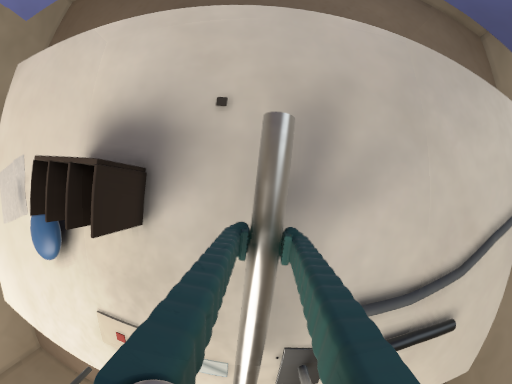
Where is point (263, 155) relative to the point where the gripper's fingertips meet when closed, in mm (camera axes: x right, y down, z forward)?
(-3, -115, -16)

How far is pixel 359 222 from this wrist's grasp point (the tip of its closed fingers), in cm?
18.7

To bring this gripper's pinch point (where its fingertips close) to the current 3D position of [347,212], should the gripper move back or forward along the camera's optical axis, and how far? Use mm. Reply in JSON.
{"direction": "forward", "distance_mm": 70}

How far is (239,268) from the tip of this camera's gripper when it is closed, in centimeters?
10.9

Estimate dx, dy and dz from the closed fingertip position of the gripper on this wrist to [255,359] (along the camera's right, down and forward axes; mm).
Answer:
(-13, 193, -18)

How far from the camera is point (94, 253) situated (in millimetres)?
383

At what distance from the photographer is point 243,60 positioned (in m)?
0.37

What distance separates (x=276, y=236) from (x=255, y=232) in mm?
27

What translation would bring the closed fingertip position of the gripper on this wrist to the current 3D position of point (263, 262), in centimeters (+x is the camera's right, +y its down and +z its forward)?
(-0.3, 2.1, -2.2)

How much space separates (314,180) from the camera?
0.37 meters

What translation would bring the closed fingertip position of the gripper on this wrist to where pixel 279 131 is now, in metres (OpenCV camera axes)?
(0.017, -0.145, -0.024)

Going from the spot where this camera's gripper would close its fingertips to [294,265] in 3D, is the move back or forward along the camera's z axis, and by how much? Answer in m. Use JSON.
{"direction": "back", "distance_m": 0.079}

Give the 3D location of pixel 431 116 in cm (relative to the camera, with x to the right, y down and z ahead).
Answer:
(38.3, -16.5, 35.6)

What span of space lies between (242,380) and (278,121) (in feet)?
1.34

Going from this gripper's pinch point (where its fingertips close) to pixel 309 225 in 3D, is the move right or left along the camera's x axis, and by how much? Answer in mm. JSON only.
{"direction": "right", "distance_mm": 79}

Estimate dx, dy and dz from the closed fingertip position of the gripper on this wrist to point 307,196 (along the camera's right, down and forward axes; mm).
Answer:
(75, -61, 72)

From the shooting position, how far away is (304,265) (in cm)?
17.0

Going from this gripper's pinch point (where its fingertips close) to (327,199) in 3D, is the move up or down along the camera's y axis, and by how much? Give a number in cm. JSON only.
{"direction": "up", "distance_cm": 5.6}

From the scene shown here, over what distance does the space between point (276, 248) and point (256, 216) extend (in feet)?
0.16

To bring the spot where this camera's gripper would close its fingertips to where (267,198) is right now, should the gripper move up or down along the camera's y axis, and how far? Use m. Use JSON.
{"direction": "up", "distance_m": 0.061}
